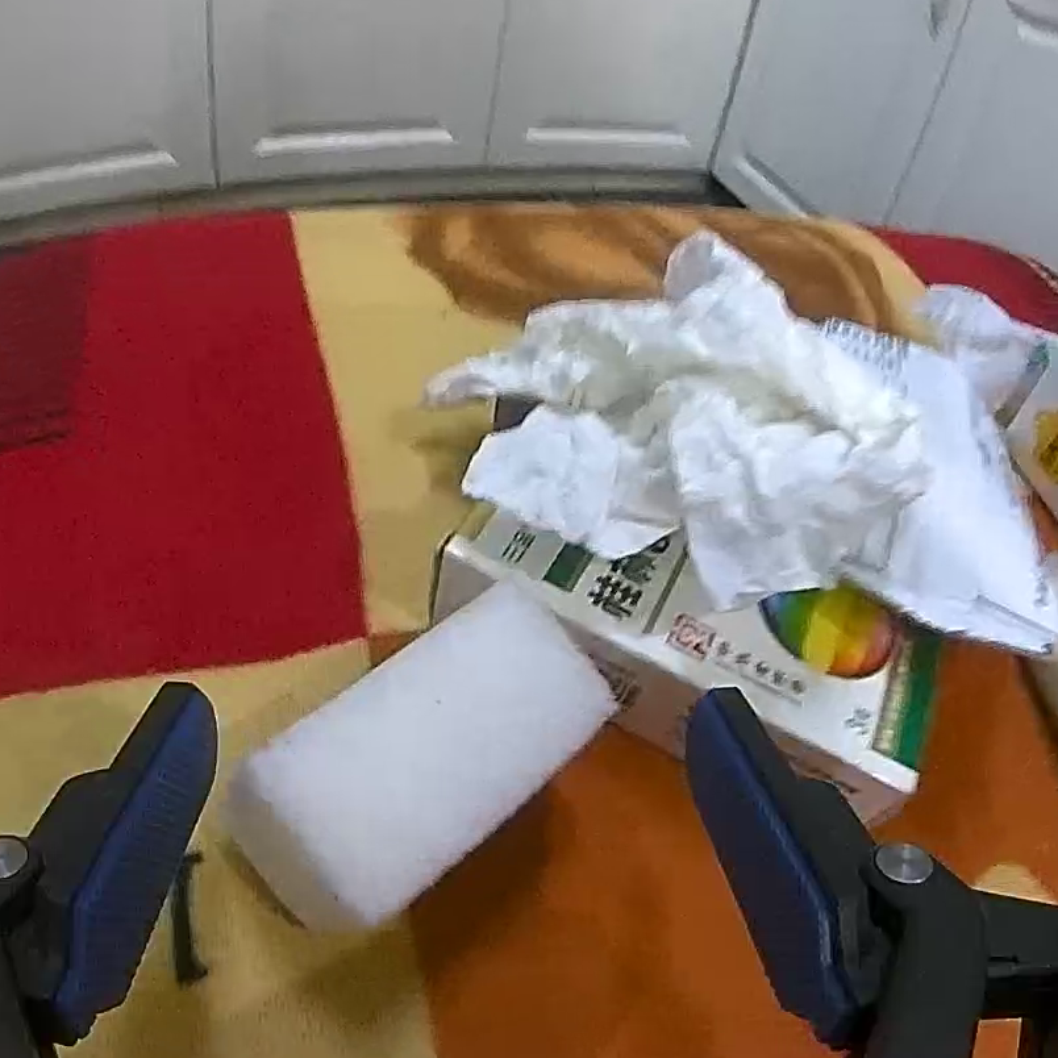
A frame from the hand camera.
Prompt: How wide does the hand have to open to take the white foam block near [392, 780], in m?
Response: Maybe 0.030 meters.

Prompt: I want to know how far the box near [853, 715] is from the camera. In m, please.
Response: I'd estimate 0.135 meters.

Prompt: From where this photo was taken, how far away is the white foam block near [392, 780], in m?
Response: 0.107 meters.

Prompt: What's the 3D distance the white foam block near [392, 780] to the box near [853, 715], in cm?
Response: 8.8 centimeters

